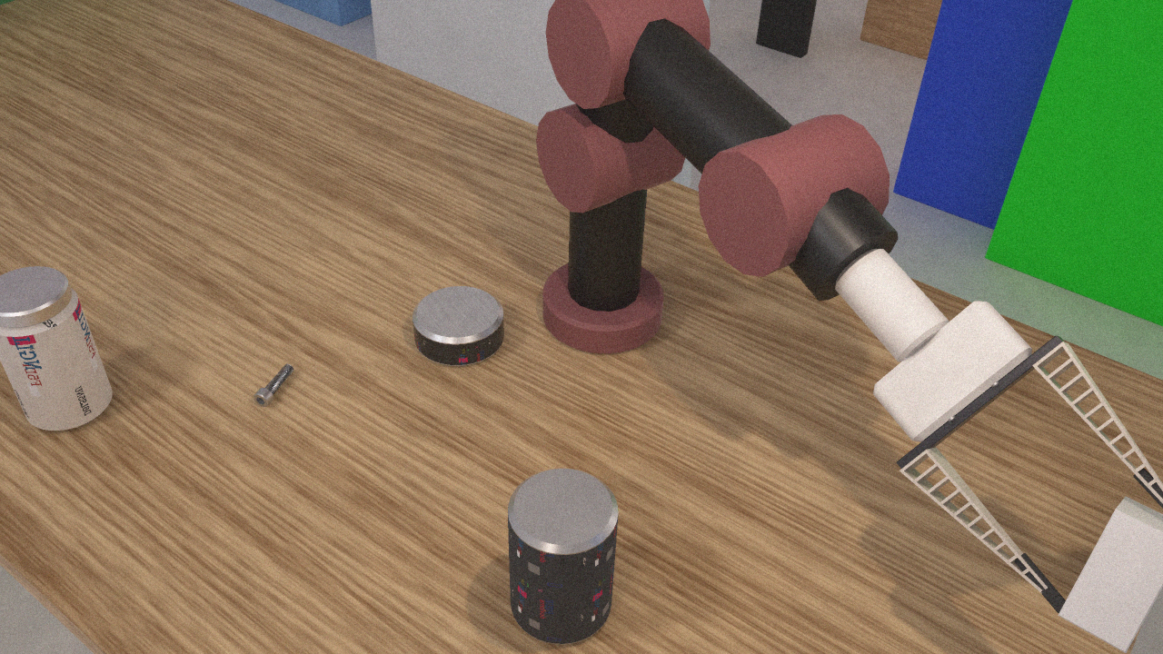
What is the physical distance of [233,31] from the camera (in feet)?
4.923

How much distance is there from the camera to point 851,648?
0.731 metres

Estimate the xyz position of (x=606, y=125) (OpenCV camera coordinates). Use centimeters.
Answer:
(2.0, -16.4, 83.5)

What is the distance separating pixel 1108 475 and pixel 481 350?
0.553 m

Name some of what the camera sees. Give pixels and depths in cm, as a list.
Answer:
- can (561, 554): 65.8 cm
- box (1119, 577): 56.1 cm

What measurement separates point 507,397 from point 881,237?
384mm

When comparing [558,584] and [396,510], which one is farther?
[396,510]

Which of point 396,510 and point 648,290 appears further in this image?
point 648,290

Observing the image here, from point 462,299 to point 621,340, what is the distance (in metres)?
0.156

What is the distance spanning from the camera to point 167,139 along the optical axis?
49.44 inches

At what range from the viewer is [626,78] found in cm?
77.4

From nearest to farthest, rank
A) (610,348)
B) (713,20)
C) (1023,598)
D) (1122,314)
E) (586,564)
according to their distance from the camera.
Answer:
(586,564), (1023,598), (610,348), (1122,314), (713,20)

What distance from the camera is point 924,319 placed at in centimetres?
64.8

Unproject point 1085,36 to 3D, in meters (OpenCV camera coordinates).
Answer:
(0.984, -0.567, 2.000)

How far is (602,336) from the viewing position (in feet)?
3.120

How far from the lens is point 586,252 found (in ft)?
3.040

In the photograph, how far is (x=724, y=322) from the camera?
3.315 ft

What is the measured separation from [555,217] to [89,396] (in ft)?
1.677
